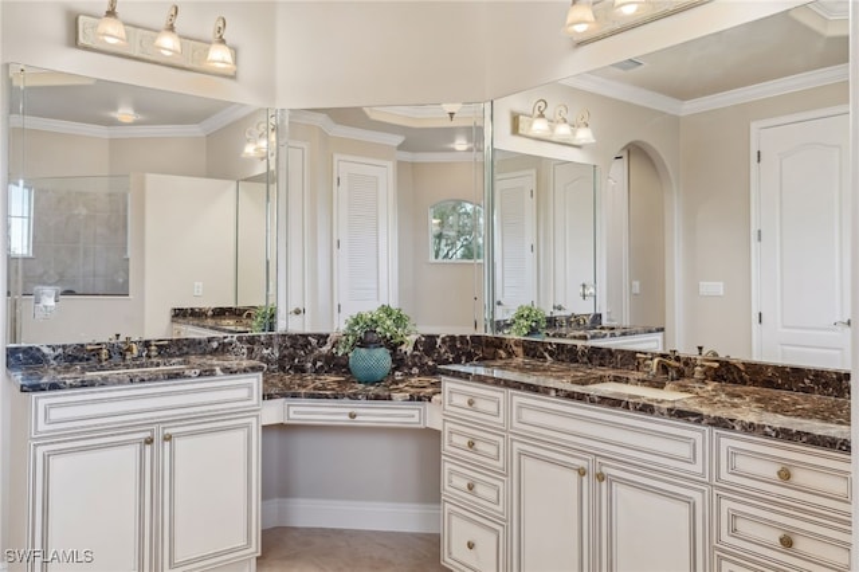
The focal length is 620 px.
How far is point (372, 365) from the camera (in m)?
3.021
